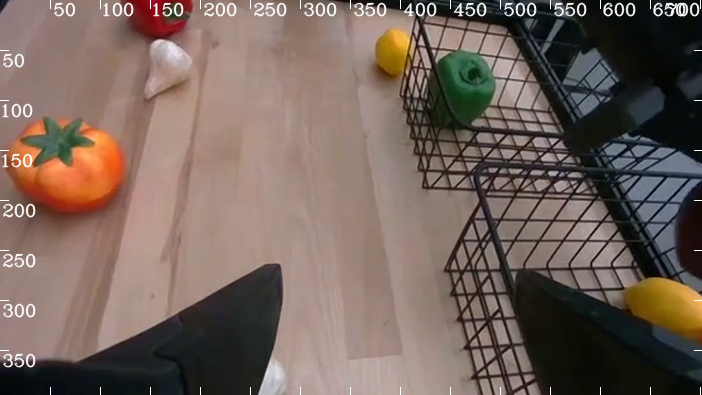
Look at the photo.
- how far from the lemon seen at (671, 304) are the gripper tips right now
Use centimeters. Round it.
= 39
